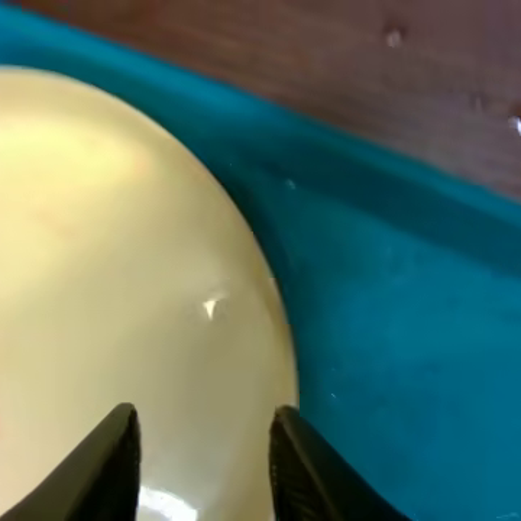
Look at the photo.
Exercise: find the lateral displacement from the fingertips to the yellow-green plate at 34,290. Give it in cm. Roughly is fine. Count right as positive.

-6

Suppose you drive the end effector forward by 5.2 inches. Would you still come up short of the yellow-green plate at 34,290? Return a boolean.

false

